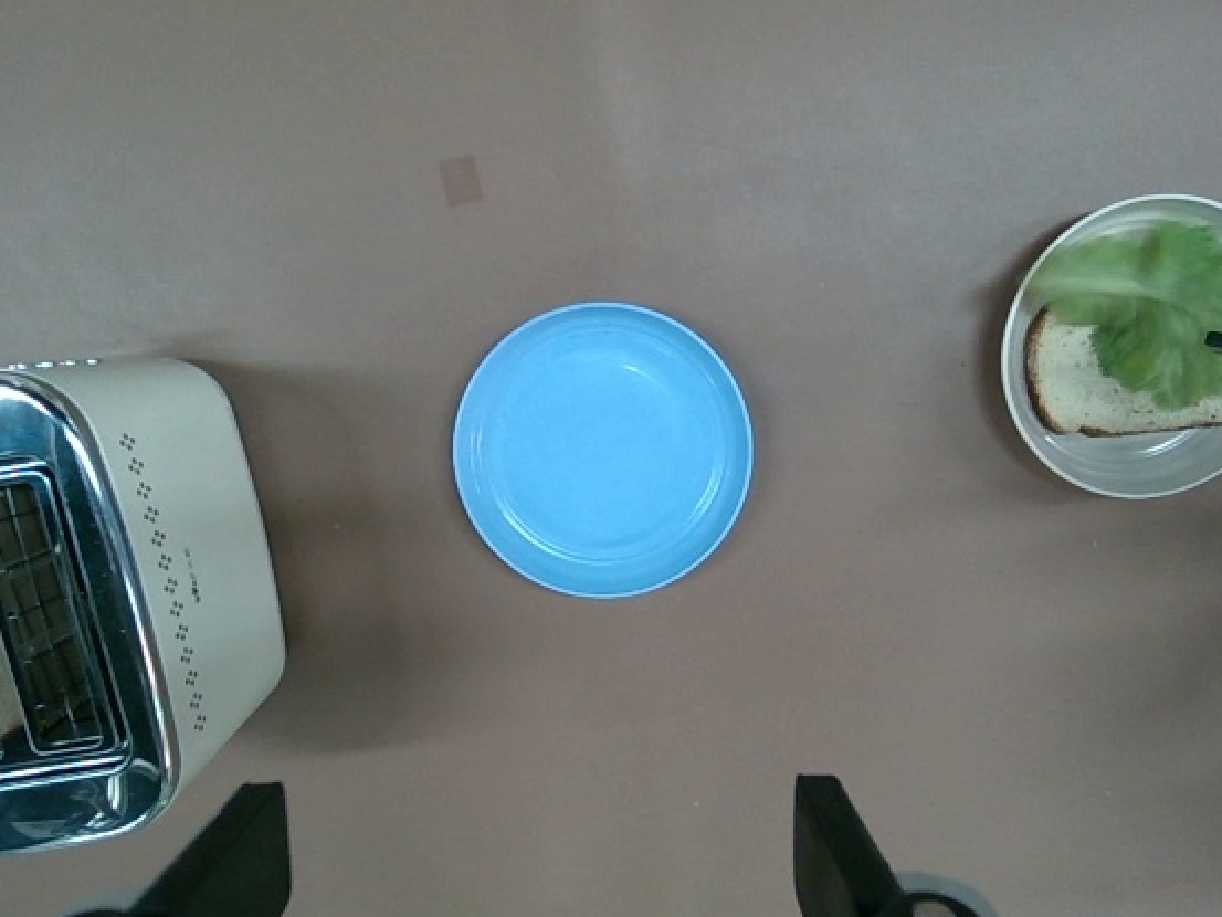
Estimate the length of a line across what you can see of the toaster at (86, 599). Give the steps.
True size ≈ 25.5 cm
Endpoints: (86, 361), (86, 840)
Size in pixels = 840 − 361 = 479 px
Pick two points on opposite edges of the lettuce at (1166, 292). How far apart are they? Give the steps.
True size ≈ 11.1 cm
Endpoints: (1100, 365), (1218, 236)
Size in pixels = √((1218 − 1100)² + (365 − 236)²) = 175 px
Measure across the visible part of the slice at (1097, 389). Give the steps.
True size ≈ 12.2 cm
Endpoints: (1025, 359), (1188, 428)
Size in pixels = √((1188 − 1025)² + (428 − 359)²) = 177 px
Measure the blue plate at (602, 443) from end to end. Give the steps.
True size ≈ 19.9 cm
Endpoints: (537, 582), (669, 319)
Size in pixels = √((669 − 537)² + (582 − 319)²) = 294 px
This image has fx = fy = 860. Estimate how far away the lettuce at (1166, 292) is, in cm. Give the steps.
Distance from the camera = focal length × true size / size in pixels = 860 × 11.1 / 175 = 54.5 cm
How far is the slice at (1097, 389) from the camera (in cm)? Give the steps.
Distance from the camera = focal length × true size / size in pixels = 860 × 12.2 / 177 = 59.3 cm
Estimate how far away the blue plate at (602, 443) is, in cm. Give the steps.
Distance from the camera = focal length × true size / size in pixels = 860 × 19.9 / 294 = 58.2 cm
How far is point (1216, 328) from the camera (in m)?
0.554
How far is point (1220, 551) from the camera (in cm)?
60.8
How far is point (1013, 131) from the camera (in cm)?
55.9
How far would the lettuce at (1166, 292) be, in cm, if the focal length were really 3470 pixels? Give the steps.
Distance from the camera = focal length × true size / size in pixels = 3470 × 11.1 / 175 = 220.1 cm
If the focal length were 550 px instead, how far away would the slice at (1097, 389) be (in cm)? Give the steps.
Distance from the camera = focal length × true size / size in pixels = 550 × 12.2 / 177 = 37.9 cm
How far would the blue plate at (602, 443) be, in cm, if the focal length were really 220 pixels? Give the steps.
Distance from the camera = focal length × true size / size in pixels = 220 × 19.9 / 294 = 14.9 cm
